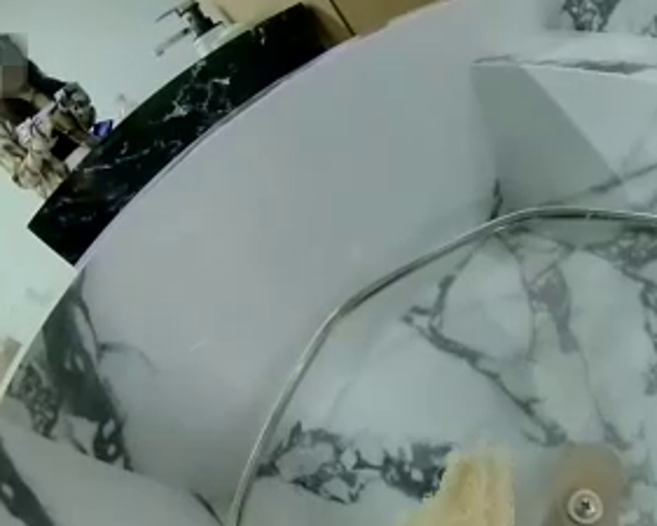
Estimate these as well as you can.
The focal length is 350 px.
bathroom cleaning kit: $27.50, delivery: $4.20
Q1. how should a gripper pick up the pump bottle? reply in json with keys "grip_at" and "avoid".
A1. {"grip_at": "the body of the bottle, below the pump", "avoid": "pressing down on the pump head"}

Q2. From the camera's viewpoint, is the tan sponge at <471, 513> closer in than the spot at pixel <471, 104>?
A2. yes

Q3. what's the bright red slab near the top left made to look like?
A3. that slab is actually black, not red, and it has a marble look with pale veins.

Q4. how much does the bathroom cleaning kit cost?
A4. the bathroom cleaning kit costs $27.50.

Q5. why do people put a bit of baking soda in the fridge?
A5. it helps absorb unpleasant smells.

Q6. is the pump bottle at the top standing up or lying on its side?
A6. it's standing upright.

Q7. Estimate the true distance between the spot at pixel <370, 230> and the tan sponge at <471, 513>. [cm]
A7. 17.5 cm

